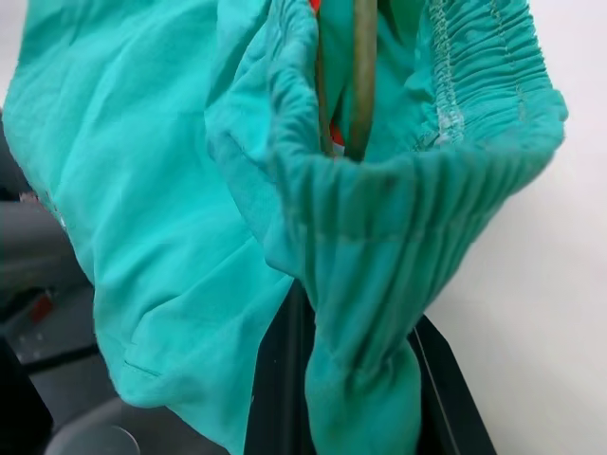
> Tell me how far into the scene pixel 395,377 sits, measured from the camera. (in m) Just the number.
0.061
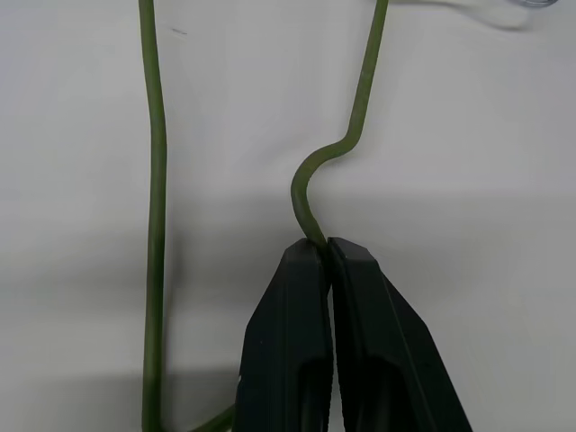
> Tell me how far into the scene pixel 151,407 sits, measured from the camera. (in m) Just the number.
0.088
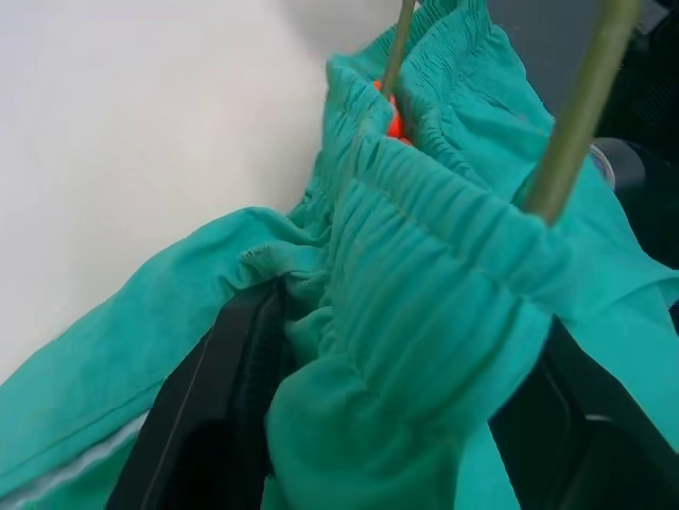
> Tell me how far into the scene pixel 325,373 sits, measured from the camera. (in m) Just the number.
0.065
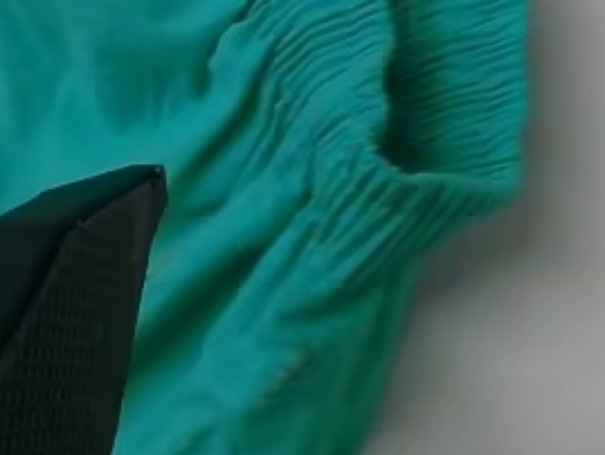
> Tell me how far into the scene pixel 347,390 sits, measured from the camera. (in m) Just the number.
0.156
